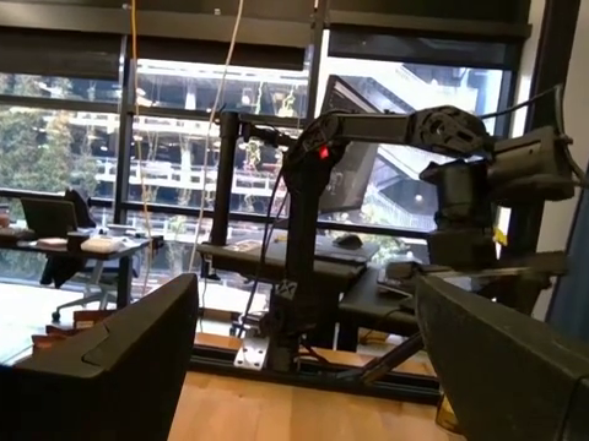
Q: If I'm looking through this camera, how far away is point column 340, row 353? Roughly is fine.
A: 83 cm
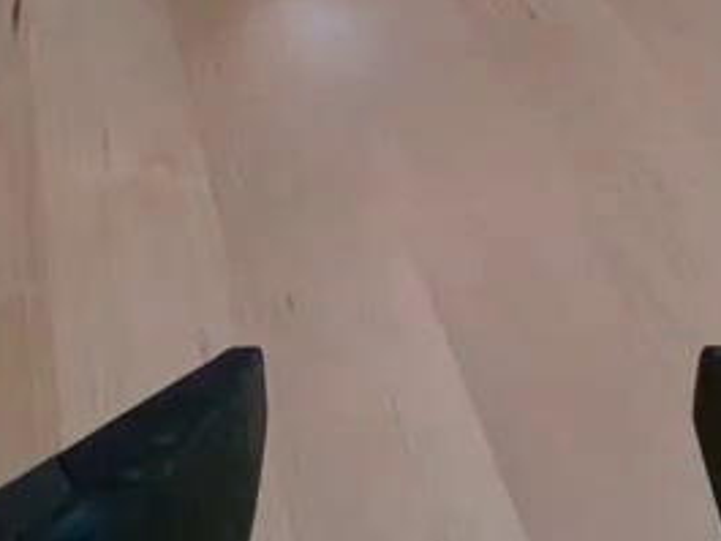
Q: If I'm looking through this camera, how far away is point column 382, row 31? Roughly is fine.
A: 28 cm
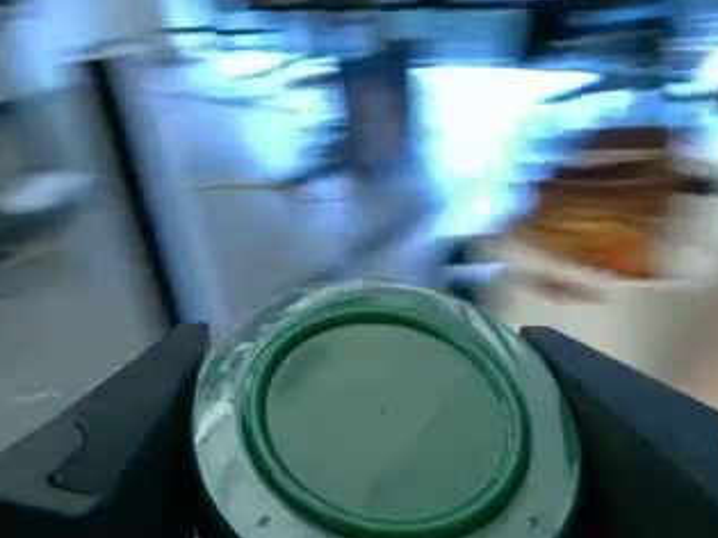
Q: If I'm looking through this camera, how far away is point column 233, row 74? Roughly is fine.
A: 448 cm
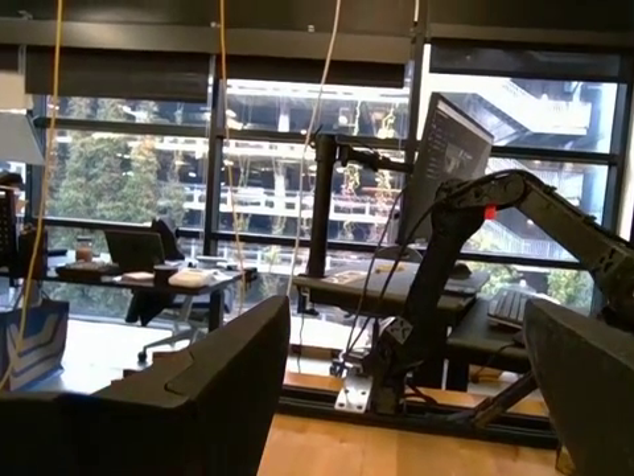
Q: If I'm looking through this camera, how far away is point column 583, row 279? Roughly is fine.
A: 310 cm
